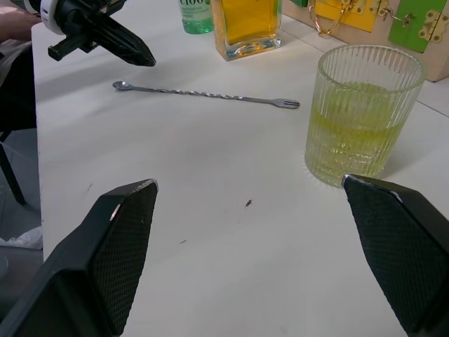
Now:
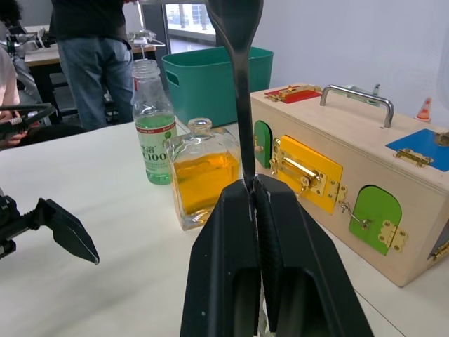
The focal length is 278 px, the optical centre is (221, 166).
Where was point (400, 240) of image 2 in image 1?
[441, 27]
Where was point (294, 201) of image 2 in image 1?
on the gripper
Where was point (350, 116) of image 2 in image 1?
out of view
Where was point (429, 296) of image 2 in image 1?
out of view
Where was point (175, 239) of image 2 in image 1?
[219, 67]
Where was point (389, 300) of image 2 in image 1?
[421, 92]
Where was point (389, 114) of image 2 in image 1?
out of view
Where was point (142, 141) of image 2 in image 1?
out of view
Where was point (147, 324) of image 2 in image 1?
[207, 115]
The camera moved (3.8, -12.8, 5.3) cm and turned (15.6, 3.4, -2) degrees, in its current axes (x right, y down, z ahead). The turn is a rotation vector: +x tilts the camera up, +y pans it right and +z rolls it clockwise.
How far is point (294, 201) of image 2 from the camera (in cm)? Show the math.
Match in image 1: it moves with the camera, so can't triangulate
Depth by eye ≈ 7.7 cm
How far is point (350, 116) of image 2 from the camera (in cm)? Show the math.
Match in image 1: out of view, so can't triangulate
Depth by eye ≈ 35.9 cm
